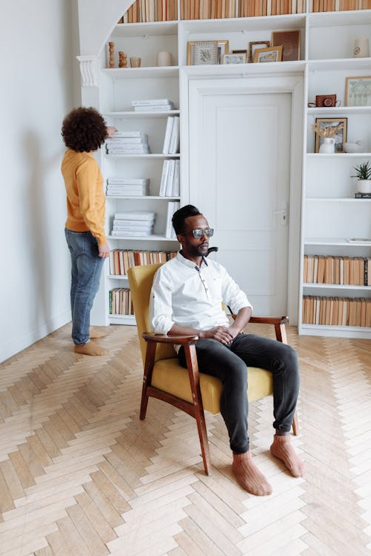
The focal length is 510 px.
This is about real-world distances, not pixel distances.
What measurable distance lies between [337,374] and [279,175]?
80.3 inches

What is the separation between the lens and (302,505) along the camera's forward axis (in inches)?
82.6

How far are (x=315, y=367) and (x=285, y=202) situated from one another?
1754mm

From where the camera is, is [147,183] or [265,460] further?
[147,183]

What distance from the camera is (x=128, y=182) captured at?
4.69 m

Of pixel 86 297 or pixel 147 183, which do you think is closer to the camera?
pixel 86 297

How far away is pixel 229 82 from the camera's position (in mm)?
4624

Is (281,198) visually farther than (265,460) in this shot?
Yes

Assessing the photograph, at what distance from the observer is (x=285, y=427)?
2.42 meters

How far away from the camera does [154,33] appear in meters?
4.65

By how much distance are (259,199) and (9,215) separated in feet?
7.53

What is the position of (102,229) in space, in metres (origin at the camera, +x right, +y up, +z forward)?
(-0.64, 0.37, 3.88)

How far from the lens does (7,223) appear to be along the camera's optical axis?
3.85 meters

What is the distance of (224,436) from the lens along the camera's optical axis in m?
2.70

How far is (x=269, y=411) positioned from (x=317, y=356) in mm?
1115

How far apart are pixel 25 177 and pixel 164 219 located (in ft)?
4.63

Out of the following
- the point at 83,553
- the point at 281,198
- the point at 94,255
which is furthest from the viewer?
the point at 281,198

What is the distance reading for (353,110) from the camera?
14.2 feet

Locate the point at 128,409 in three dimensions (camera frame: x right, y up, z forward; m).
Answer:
(-0.34, -0.78, 3.03)

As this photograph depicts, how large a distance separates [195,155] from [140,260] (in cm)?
111

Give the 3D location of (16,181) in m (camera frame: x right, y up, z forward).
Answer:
(-1.32, 0.75, 3.97)

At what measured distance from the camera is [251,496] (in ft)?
7.11

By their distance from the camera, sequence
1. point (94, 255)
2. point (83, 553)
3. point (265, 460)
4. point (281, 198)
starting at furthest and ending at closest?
point (281, 198)
point (94, 255)
point (265, 460)
point (83, 553)
